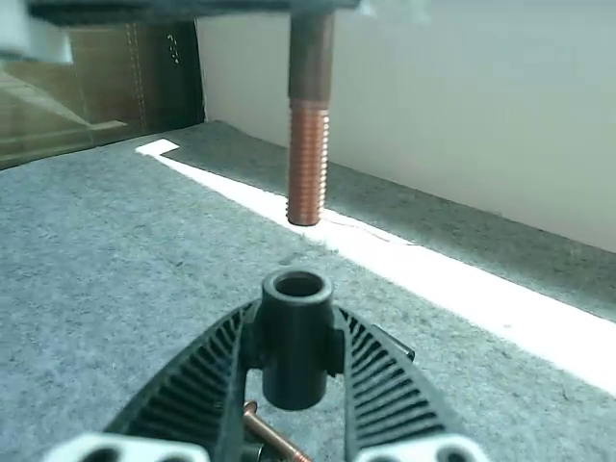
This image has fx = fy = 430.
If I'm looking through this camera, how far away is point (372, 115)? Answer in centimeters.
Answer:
55.3 cm
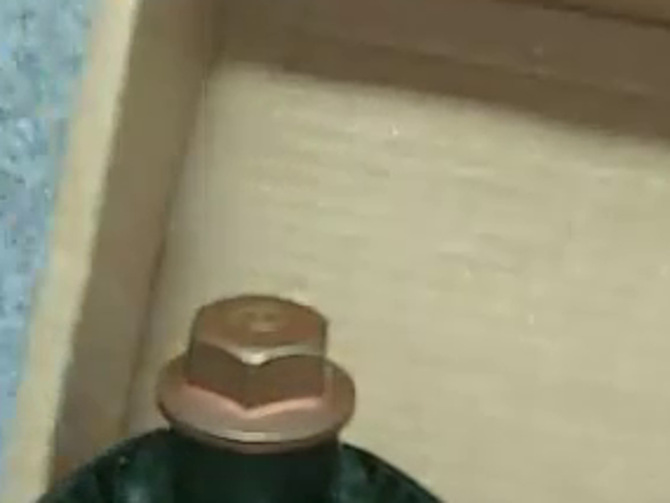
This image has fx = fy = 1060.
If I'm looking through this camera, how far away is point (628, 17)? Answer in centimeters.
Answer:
16.1 cm
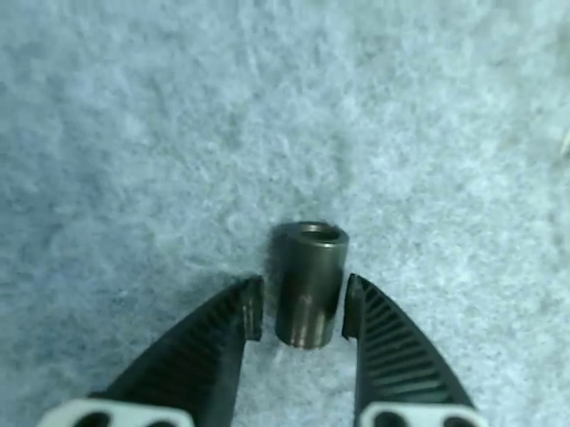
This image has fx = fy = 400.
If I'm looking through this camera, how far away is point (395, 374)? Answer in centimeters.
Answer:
8.6 cm
